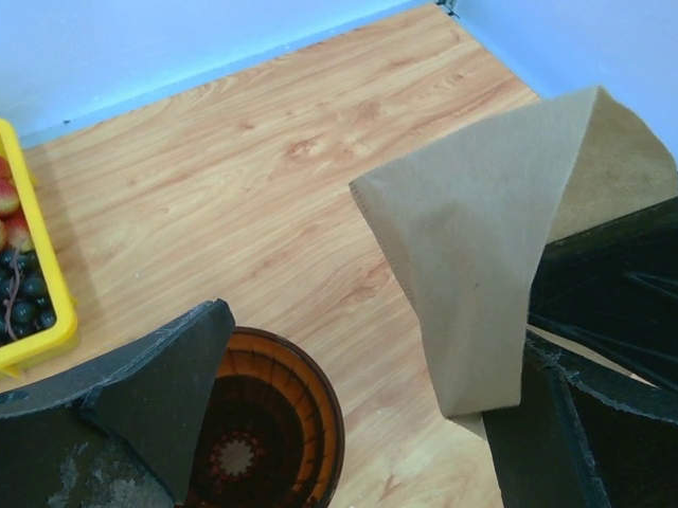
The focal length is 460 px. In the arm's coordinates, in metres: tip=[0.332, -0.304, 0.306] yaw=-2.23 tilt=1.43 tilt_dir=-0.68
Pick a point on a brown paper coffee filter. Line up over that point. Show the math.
Brown paper coffee filter: pixel (556, 166)
Where the gripper would land: (323, 382)
Offset right in the image ≈ 0.035 m
Offset up in the image ≈ 0.003 m
Image right, in the arm's axes = (cos(yaw), sin(yaw)) = (cos(-2.23), sin(-2.23)) = (-0.612, -0.790)
Image up, in the arm's axes = (-sin(yaw), cos(yaw)) = (0.790, -0.612)
Move = offset right × image right + offset up × image up = 0.035 × (-0.612, -0.790) + 0.003 × (0.790, -0.612) = (-0.019, -0.029) m
New position = tip + move = (0.332, -0.304) + (-0.019, -0.029) = (0.313, -0.333) m
Length of the move = √((-0.019)² + (-0.029)²) = 0.035 m
Lined up to begin with (within 0.02 m)? 0.035 ≥ 0.02, so no
